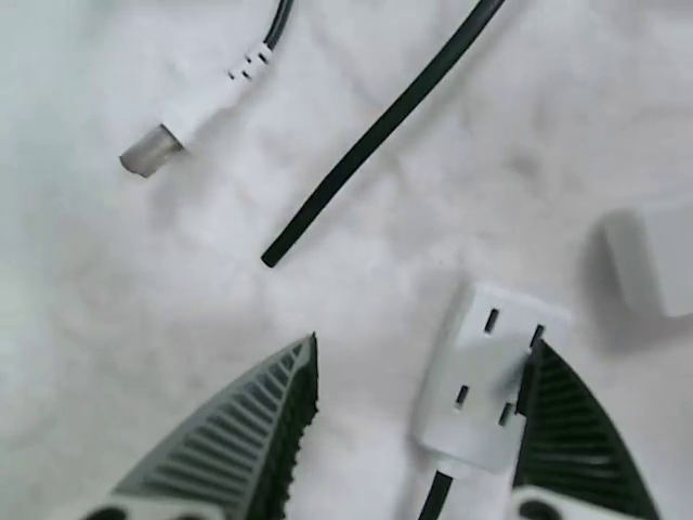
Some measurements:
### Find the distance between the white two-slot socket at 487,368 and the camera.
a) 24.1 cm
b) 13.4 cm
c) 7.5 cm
b) 13.4 cm

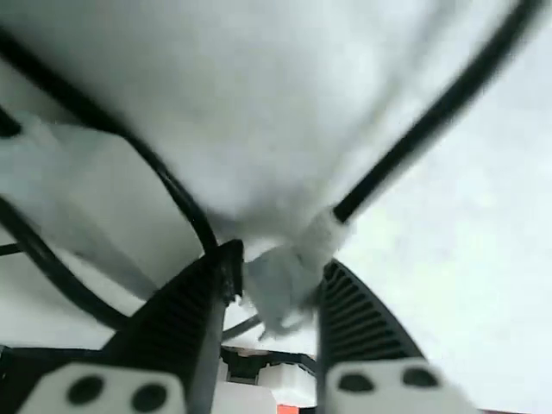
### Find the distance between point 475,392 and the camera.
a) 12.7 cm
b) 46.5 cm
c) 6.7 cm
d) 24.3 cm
d) 24.3 cm

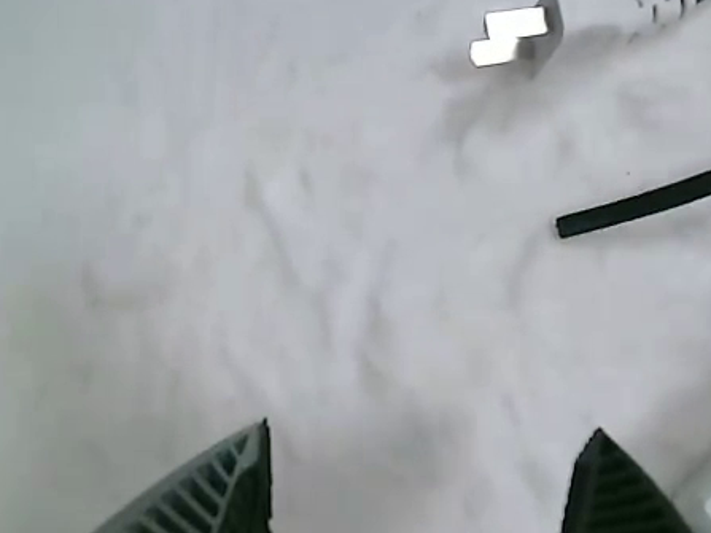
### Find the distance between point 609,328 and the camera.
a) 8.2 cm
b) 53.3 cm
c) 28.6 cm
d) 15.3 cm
d) 15.3 cm

